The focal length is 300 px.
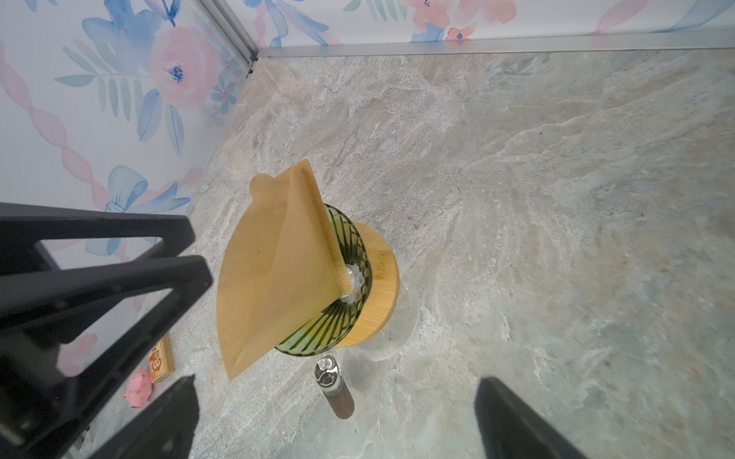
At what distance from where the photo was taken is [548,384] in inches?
11.55

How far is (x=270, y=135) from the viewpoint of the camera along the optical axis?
1.630 feet

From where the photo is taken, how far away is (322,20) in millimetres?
500

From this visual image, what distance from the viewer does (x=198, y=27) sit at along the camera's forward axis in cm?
52.0

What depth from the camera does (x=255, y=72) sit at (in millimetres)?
559

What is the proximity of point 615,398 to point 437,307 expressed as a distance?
0.156 metres

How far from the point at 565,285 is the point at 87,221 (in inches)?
14.72

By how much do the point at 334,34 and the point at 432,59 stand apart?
19.6 cm

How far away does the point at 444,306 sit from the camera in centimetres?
33.7

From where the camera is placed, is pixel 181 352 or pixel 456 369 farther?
pixel 181 352

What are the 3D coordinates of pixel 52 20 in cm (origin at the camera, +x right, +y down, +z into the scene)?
(-41.5, -25.9, 34.3)

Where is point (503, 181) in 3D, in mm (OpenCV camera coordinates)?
(153, -52, 360)

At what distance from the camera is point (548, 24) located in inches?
16.03

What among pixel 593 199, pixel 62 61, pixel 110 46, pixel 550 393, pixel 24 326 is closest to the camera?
pixel 24 326

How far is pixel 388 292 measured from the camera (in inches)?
9.30

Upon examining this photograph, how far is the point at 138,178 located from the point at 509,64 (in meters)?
0.601

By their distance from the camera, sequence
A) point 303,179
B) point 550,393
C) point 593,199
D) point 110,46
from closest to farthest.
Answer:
point 303,179 → point 550,393 → point 593,199 → point 110,46

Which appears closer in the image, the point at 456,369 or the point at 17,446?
the point at 17,446

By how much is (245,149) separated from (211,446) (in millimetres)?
417

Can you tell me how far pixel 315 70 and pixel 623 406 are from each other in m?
0.557

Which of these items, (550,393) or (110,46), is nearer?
(550,393)

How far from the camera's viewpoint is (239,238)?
0.190 m

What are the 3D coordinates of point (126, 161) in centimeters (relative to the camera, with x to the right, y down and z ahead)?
(-40.5, -10.7, 45.6)
